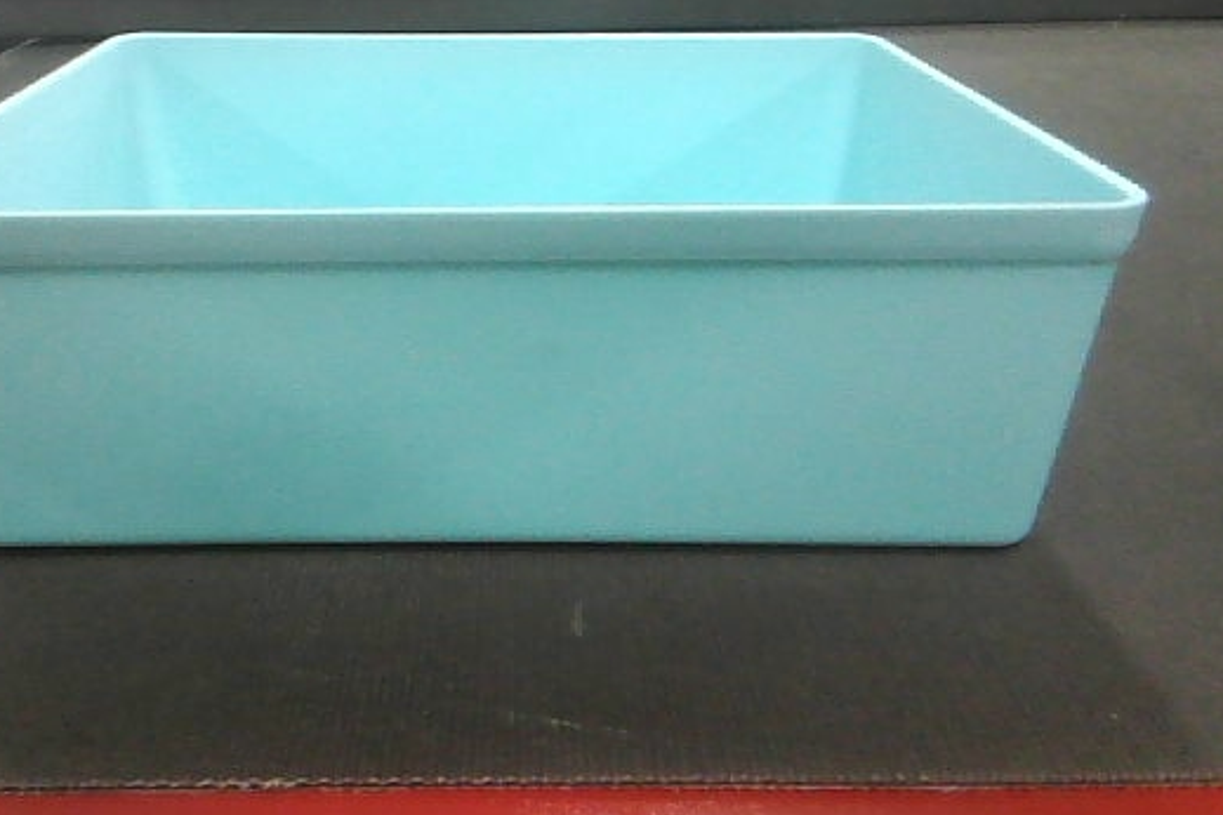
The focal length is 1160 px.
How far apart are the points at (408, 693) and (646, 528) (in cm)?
8.2
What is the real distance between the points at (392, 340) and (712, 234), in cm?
8.4
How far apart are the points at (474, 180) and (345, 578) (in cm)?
24.1
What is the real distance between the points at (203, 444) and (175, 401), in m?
0.014
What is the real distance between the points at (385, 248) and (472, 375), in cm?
4.2
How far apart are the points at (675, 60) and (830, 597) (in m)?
0.266
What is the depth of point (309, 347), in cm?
29.4
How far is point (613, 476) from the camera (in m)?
0.308
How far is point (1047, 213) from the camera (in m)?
0.272
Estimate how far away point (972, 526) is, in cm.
31.4
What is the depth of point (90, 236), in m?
0.277
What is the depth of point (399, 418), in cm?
30.4
